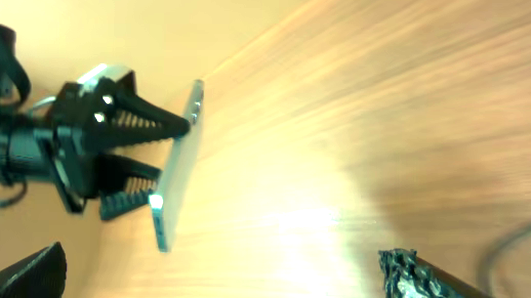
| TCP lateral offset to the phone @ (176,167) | 37 millimetres left. |
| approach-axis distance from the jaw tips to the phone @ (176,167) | 143 millimetres. |
